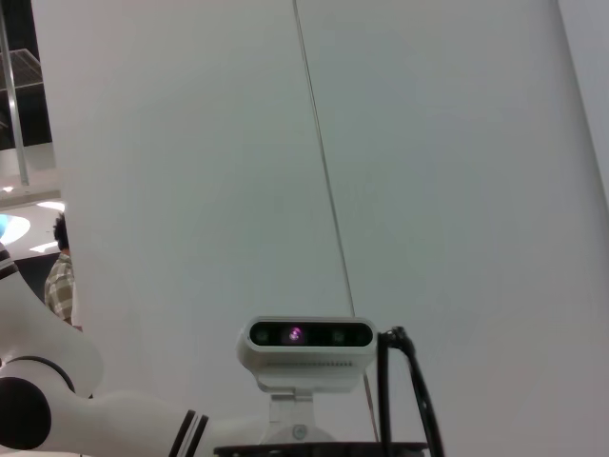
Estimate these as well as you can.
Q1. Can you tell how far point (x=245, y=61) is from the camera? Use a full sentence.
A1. From the lens, point (x=245, y=61) is about 82.7 cm away.

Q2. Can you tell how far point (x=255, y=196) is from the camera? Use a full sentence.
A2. From the lens, point (x=255, y=196) is about 81.4 cm away.

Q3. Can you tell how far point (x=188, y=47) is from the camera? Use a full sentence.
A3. From the lens, point (x=188, y=47) is about 83.1 cm away.

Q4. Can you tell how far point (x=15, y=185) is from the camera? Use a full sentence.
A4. From the lens, point (x=15, y=185) is about 228.7 cm away.

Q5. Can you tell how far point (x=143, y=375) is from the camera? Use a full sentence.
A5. From the lens, point (x=143, y=375) is about 79.4 cm away.

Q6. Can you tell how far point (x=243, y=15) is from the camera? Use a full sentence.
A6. From the lens, point (x=243, y=15) is about 83.1 cm away.

